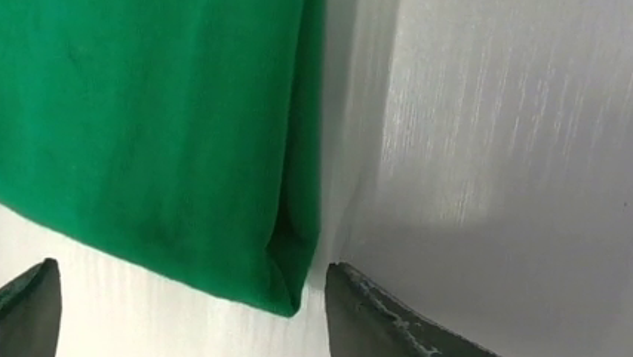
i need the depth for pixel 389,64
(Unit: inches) Pixel 389,64 sits about 5.4in away.
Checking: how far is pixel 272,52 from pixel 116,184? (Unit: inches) My estimate is 2.6in.
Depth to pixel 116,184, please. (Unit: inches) I'd say 7.0in.
